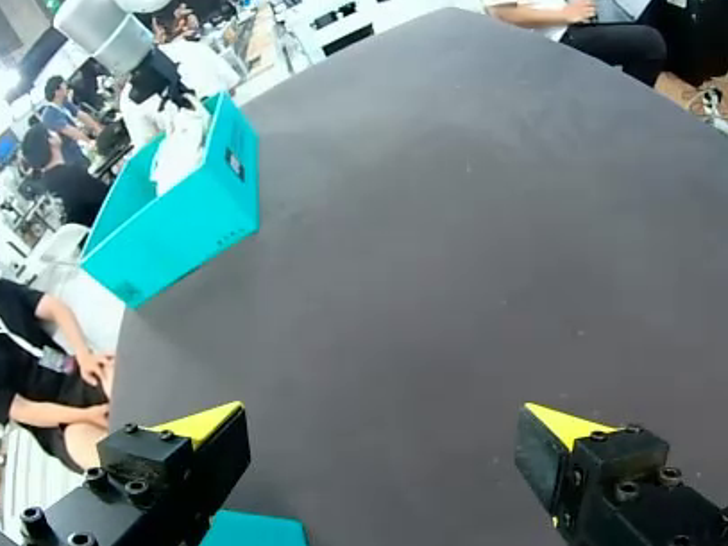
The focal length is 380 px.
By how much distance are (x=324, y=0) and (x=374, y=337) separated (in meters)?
2.041

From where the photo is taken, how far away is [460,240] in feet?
1.287

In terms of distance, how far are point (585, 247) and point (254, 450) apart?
0.385 meters

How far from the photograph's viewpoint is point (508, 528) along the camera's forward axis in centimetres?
21.7

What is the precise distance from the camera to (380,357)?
352mm

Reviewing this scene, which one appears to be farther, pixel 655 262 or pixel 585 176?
pixel 585 176

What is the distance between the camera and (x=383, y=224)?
45.5 centimetres

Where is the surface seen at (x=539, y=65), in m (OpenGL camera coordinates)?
(0.303, 0.364, -0.539)

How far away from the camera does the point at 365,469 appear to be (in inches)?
11.46

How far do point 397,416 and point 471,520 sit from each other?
111mm

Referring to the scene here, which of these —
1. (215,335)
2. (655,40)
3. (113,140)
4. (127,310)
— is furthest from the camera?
(113,140)

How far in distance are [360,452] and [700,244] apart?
1.253ft

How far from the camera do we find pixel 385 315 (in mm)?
377

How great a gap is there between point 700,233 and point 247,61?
3309 mm

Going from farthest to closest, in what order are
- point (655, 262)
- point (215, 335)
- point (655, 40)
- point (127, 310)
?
point (655, 40)
point (127, 310)
point (215, 335)
point (655, 262)

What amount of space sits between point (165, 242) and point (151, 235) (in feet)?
0.087

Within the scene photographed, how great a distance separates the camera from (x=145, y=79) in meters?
0.547

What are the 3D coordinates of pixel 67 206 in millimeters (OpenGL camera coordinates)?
(-1500, 320, -1450)

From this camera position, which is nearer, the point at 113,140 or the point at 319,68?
the point at 319,68

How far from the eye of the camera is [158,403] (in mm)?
438

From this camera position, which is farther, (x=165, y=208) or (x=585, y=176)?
(x=165, y=208)

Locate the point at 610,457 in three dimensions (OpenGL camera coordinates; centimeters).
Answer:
(5.0, -3.8, -5.9)

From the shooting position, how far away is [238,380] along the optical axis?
1.330ft
